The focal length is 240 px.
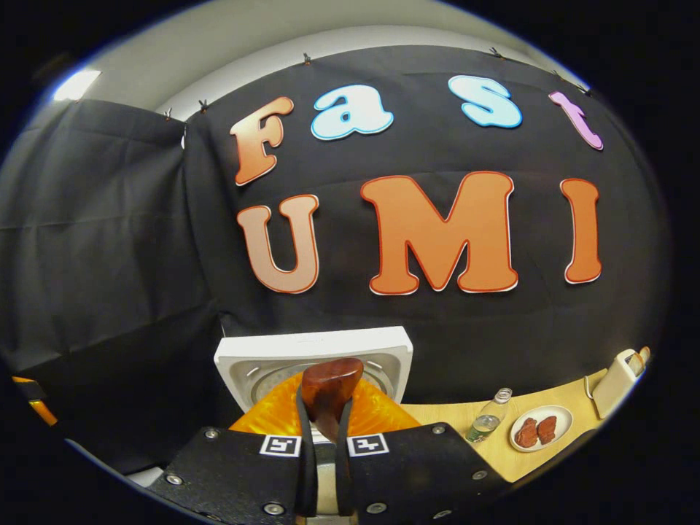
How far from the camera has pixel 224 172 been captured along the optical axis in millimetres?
684

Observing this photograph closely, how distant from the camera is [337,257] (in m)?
0.594

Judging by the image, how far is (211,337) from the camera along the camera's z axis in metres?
0.730

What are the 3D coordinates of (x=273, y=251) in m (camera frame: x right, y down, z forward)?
(-0.225, -0.039, 0.665)

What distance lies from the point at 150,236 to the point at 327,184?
0.613 meters

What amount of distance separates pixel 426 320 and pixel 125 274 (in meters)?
0.863

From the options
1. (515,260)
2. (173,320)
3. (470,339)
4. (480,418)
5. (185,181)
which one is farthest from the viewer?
(185,181)

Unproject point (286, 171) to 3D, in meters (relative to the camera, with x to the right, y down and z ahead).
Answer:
(-0.172, -0.294, 0.603)

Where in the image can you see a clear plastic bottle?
(486,424)

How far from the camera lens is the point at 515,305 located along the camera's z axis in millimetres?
464

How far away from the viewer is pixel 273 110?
0.585 metres

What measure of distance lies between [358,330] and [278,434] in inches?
7.61

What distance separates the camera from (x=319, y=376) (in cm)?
8.8

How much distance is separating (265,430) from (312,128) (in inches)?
27.98

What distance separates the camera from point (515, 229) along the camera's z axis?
1.453ft

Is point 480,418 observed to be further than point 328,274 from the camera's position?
No

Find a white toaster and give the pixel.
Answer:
[615, 379]

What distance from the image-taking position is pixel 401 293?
552 mm

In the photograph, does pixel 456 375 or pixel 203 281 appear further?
pixel 203 281
